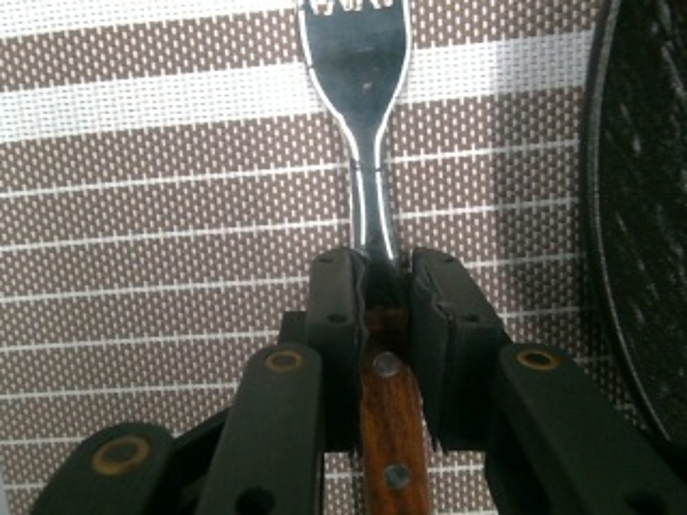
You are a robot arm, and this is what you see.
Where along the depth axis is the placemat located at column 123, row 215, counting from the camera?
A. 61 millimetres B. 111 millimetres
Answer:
B
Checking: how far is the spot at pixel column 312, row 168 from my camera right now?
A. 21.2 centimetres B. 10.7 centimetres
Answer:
B
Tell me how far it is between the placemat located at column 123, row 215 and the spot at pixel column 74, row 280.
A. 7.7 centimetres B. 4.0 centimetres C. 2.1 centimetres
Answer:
C
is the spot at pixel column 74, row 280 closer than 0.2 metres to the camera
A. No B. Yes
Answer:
B
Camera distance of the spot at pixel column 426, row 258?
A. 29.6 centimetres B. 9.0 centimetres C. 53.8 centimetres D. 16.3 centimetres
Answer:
B
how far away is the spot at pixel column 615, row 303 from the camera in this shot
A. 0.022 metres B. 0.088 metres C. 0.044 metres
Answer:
B
